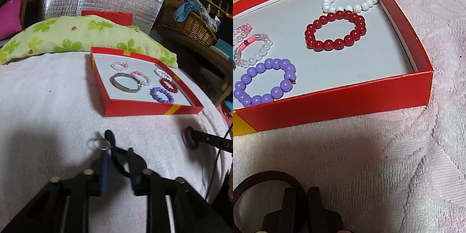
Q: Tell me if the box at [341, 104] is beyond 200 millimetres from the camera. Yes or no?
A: no
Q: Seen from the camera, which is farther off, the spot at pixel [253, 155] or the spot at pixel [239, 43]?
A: spot at pixel [239, 43]
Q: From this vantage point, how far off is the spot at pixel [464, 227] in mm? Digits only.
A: 93
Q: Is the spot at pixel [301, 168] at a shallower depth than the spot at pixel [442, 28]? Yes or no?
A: yes
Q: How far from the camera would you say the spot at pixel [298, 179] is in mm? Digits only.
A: 127
